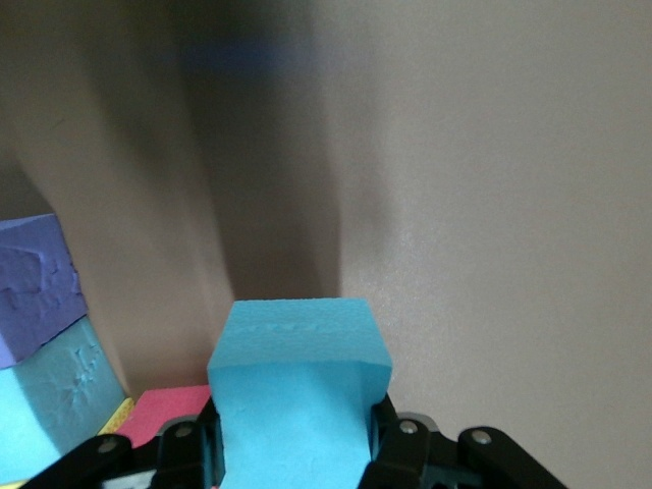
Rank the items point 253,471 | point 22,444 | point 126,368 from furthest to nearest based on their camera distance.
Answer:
1. point 126,368
2. point 22,444
3. point 253,471

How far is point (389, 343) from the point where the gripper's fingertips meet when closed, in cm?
9.0

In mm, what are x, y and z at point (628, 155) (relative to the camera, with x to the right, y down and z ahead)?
(161, -49, 209)

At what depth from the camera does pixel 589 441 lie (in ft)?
0.841

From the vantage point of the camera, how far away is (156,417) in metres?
0.224

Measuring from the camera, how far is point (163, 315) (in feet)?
0.780

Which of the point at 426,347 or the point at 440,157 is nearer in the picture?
the point at 440,157

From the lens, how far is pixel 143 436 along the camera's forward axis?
0.209 meters

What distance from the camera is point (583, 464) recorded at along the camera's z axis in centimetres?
26.1

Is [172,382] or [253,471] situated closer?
[253,471]

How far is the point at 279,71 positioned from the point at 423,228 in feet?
0.372

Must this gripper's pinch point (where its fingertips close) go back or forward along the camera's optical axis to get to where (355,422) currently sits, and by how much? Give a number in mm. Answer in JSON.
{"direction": "back", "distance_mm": 38}

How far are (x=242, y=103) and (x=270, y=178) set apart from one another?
0.135ft

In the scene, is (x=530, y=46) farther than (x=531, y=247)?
No

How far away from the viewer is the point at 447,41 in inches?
7.70

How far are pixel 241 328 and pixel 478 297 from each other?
0.149 metres

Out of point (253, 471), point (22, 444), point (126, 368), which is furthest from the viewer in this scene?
point (126, 368)

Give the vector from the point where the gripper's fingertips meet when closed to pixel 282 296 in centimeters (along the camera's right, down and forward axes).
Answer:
(-1.6, -3.0, 6.8)

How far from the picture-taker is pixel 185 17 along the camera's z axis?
7.69 inches

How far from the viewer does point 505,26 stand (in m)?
0.194

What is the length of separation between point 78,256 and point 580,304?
0.297 meters

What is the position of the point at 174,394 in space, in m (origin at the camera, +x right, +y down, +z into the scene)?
(-0.095, 0.092, 0.243)

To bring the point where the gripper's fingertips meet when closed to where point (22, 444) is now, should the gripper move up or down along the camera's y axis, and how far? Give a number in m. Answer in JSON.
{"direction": "down", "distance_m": 0.038}

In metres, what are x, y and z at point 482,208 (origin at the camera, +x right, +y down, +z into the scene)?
(0.085, -0.021, 0.218)

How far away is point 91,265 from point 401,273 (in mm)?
183

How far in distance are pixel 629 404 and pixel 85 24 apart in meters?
0.383

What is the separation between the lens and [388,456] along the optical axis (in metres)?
0.098
